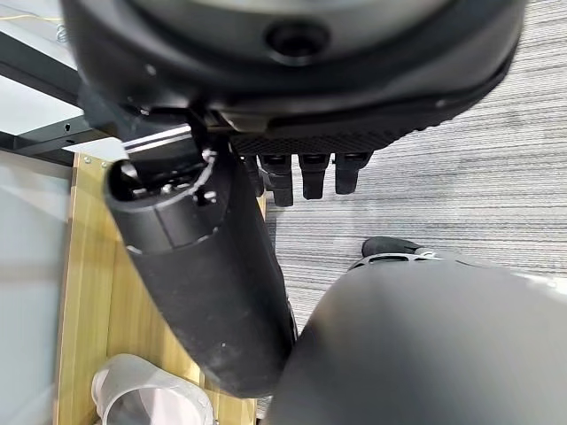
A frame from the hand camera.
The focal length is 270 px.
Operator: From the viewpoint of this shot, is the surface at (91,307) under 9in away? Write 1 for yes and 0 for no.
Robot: 0
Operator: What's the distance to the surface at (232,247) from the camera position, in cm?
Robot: Depth: 6.6cm.
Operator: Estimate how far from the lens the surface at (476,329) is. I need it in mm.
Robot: 93mm from the camera.
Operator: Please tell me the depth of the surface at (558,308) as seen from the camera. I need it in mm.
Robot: About 110mm from the camera.
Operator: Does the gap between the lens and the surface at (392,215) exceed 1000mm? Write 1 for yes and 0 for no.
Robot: 0
